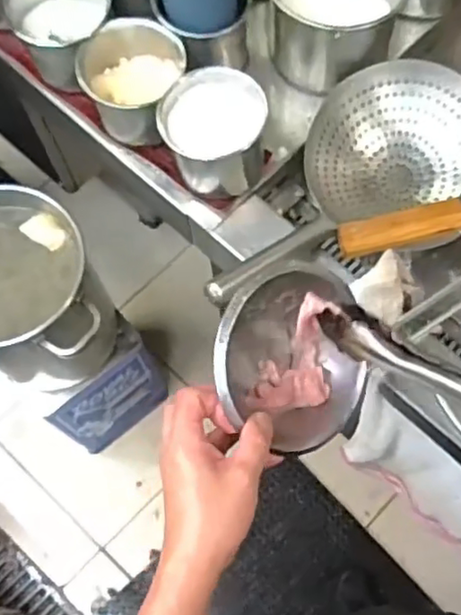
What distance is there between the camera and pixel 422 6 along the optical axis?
0.95m

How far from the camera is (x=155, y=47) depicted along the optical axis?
86.2 cm

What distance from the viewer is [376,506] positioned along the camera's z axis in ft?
4.78

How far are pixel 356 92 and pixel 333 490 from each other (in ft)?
3.12

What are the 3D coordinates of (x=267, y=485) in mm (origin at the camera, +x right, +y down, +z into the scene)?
(92, 441, 1497)

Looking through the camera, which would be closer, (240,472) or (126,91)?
(240,472)

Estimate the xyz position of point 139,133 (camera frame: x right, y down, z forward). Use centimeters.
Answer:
(-11.2, -21.3, 85.4)

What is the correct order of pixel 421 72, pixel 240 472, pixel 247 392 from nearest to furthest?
pixel 240 472, pixel 247 392, pixel 421 72

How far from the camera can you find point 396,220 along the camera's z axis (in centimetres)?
68.2

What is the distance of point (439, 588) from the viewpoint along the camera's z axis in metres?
1.33

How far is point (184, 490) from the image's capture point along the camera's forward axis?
1.375 feet

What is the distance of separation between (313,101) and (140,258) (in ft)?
3.46

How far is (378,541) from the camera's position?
1.40m

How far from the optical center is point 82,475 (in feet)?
5.08

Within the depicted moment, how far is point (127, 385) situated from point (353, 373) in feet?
2.83

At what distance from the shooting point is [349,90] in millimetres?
840

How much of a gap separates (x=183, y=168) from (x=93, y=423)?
2.473 feet

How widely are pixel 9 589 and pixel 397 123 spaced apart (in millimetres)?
1296

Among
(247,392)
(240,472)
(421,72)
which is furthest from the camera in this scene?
(421,72)

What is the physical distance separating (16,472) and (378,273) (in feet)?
3.87

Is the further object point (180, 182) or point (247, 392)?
point (180, 182)

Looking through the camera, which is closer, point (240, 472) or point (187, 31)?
point (240, 472)

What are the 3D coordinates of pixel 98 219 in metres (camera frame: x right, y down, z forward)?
(-0.345, -0.219, 1.755)
